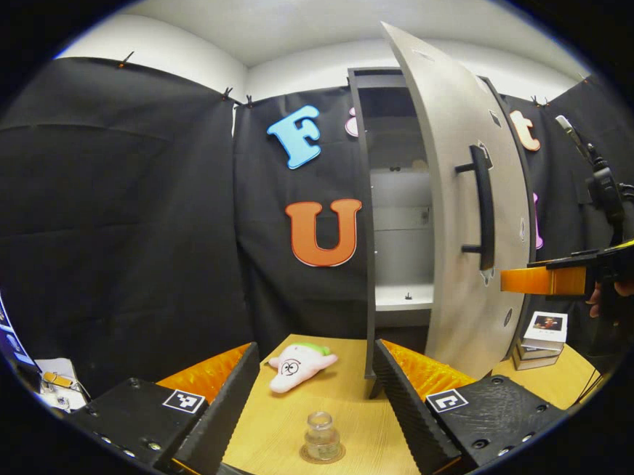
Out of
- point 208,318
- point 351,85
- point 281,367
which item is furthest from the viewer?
point 208,318

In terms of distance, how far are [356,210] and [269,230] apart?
0.39m

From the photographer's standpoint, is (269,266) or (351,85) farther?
(269,266)

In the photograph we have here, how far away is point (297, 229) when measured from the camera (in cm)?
98.3

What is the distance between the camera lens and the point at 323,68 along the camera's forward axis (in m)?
1.17

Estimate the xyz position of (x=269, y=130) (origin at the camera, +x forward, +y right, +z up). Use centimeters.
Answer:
(105.0, -24.4, 61.9)

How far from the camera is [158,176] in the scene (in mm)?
724

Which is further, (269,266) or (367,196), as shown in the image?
(269,266)

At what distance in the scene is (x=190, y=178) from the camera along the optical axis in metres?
0.84

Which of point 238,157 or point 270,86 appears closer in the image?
point 238,157

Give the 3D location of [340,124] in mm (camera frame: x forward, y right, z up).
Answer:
(979, 108, 609)

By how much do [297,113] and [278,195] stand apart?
50.4 centimetres

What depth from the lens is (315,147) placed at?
100.1cm

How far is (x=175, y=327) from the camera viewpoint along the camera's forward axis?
74.3cm

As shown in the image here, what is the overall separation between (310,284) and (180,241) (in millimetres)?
573

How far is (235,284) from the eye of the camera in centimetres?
100.0

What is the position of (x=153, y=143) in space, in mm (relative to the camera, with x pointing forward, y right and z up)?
(678, -648, 426)

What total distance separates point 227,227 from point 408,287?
79.6cm

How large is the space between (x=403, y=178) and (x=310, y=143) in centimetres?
52.9

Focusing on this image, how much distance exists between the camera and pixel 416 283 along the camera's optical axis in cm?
58.4

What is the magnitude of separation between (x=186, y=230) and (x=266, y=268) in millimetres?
398

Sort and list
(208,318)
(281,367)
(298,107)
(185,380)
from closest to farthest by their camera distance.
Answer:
1. (185,380)
2. (281,367)
3. (208,318)
4. (298,107)

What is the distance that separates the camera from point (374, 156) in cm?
70.3
